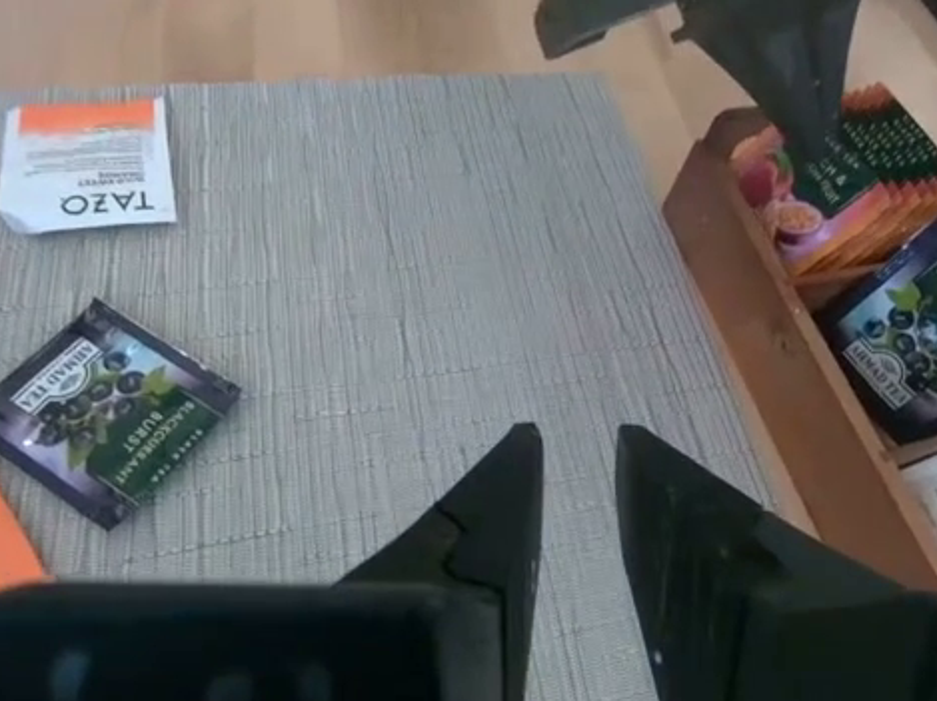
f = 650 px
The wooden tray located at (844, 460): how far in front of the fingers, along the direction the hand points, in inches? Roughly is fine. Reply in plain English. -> The forward distance from the fingertips along the tool axis to the wooden tray located at (844, 460) is 5 inches.
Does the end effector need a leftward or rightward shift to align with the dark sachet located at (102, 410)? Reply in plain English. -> The side of the gripper that the dark sachet located at (102, 410) is on is the left.
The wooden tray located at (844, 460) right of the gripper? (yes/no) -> Yes
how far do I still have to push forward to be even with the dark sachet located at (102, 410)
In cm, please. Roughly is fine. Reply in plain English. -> To be level with the dark sachet located at (102, 410), the gripper must still advance 12 centimeters.
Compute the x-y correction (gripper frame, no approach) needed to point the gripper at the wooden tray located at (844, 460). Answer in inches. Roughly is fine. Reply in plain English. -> To center the wooden tray located at (844, 460) on the tool axis, the gripper moves 4 inches to the right and 3 inches down.
